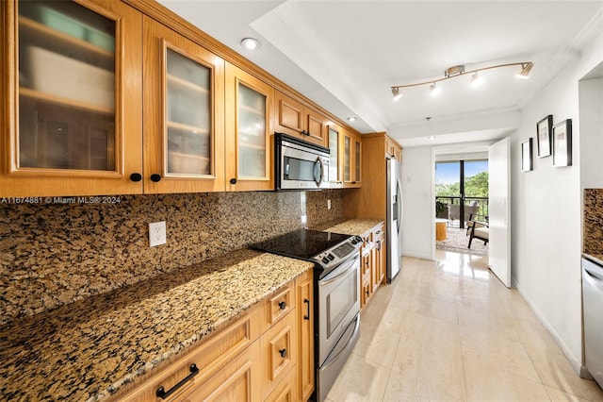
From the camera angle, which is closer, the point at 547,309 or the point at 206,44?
the point at 206,44

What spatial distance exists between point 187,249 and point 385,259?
282 centimetres

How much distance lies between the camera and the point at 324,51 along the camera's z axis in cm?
180

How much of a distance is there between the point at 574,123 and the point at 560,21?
794 mm

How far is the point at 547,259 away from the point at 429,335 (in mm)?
1396

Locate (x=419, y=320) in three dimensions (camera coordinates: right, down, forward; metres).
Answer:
(1.26, 1.27, 2.51)

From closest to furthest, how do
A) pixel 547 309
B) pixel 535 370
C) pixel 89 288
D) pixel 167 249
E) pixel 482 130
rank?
pixel 89 288, pixel 167 249, pixel 535 370, pixel 547 309, pixel 482 130

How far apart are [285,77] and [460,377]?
8.44ft

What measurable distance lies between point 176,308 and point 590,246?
2.76 m

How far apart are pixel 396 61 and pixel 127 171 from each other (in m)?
2.08

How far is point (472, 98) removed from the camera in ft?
9.09

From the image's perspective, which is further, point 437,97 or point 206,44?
point 437,97

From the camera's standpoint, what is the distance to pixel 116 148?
891mm

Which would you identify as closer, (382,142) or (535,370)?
(535,370)

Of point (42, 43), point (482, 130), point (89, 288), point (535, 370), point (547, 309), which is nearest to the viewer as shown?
point (42, 43)

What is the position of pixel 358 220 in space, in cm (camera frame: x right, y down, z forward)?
(81, 28, 336)

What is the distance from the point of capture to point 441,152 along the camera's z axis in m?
4.56

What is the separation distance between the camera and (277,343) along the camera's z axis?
1.25 metres

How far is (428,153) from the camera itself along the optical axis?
4438 millimetres

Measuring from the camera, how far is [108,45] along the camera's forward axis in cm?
88

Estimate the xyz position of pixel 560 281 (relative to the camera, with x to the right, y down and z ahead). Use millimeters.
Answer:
(2289, 713, 2082)

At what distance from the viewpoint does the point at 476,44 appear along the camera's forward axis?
173 cm

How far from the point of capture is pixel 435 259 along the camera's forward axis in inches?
176
